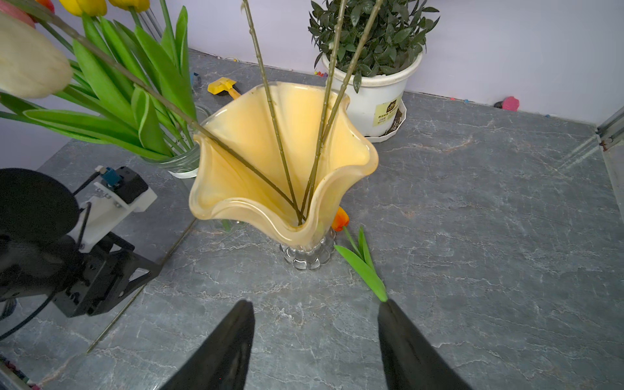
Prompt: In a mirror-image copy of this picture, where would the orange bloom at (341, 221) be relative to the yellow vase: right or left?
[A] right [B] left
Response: [B]

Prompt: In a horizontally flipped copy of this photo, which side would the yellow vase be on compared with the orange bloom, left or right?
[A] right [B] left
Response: [A]

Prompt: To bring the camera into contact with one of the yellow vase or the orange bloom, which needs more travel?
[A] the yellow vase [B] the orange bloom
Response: [B]

